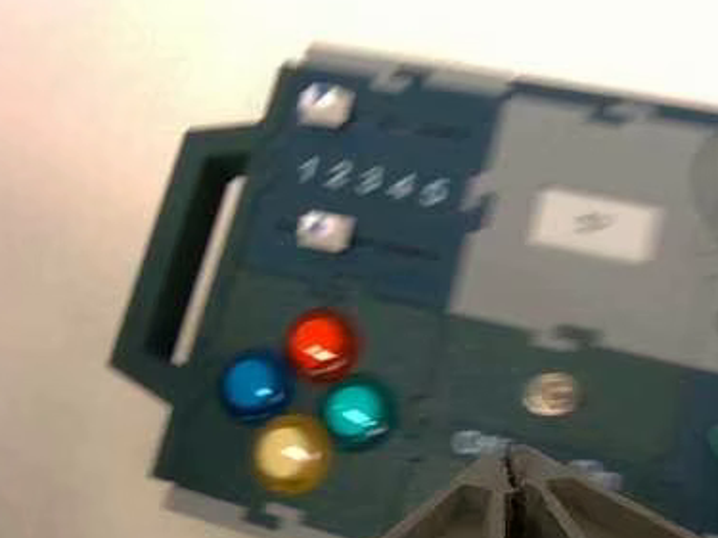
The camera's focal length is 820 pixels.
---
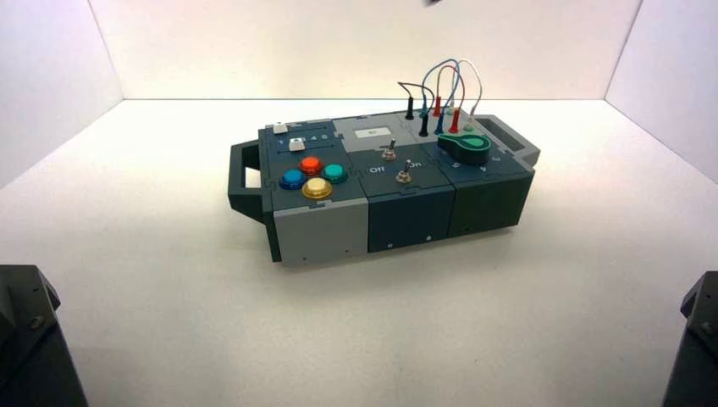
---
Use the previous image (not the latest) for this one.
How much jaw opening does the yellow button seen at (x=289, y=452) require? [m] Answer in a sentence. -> The physical width of the yellow button seen at (x=289, y=452) comes out to 0.032 m.
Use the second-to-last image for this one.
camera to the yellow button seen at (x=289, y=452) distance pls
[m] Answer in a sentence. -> The yellow button seen at (x=289, y=452) lies at roughly 0.335 m from the camera.
